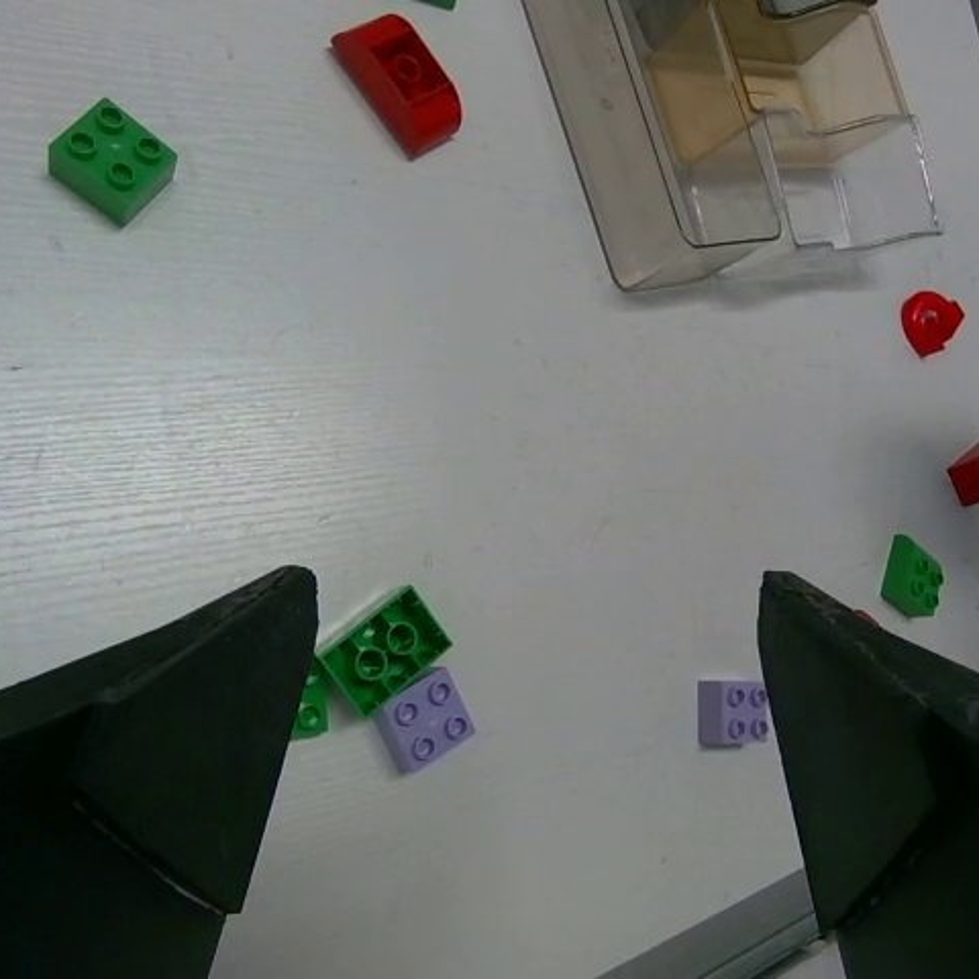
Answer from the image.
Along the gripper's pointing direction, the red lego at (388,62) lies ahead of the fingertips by 12.6 in.
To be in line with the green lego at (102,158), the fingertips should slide 6.6 in left.
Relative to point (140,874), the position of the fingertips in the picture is higher.
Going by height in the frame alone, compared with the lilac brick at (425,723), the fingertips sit higher.
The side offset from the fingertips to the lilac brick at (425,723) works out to 2.0 in left.
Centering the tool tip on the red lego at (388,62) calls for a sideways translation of 3.2 in left.
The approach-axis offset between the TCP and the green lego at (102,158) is 8.0 in.
